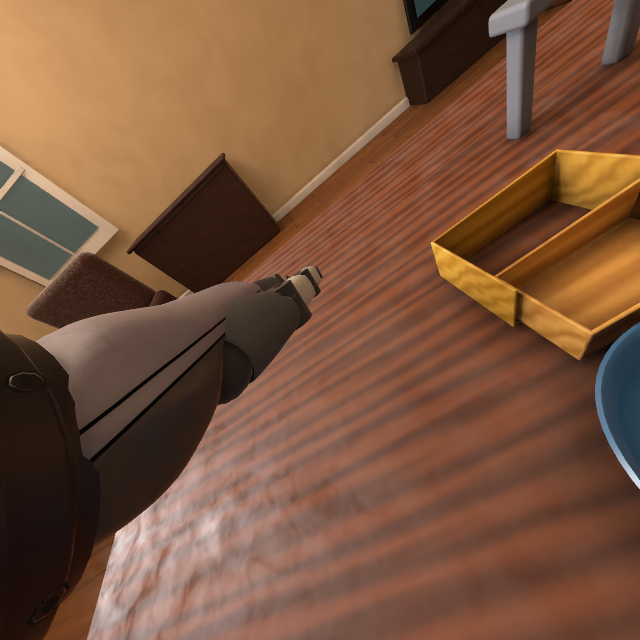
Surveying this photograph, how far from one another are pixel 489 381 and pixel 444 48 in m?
3.429

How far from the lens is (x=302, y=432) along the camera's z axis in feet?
0.893

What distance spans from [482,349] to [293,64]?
3225mm

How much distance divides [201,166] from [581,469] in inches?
128.50

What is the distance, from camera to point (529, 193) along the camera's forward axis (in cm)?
24.3

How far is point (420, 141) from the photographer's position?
487mm

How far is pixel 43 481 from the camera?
0.031 m

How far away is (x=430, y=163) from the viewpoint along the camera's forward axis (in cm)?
42.3

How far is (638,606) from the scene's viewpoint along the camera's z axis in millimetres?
116

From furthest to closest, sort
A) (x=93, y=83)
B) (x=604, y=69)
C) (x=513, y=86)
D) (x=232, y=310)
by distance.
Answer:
1. (x=93, y=83)
2. (x=604, y=69)
3. (x=513, y=86)
4. (x=232, y=310)

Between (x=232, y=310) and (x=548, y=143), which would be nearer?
(x=232, y=310)

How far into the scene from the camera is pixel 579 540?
135 millimetres

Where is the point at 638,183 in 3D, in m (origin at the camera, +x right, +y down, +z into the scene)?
(0.246, -0.105, 0.178)

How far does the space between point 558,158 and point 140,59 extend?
318.5 centimetres

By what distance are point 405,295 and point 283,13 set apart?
10.449 ft

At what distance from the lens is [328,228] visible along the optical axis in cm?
50.4

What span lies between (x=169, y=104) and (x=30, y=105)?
1.059 m

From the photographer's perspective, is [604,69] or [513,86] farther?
[604,69]

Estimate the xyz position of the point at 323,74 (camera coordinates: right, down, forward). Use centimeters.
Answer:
(3.5, -247.6, 233.0)

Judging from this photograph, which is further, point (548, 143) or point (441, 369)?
point (548, 143)

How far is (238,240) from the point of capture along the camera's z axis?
8.740 feet

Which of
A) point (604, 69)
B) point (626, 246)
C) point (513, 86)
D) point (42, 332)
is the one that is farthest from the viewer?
point (42, 332)

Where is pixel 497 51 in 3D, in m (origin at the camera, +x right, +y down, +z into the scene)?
(1.685, -2.549, 2.193)
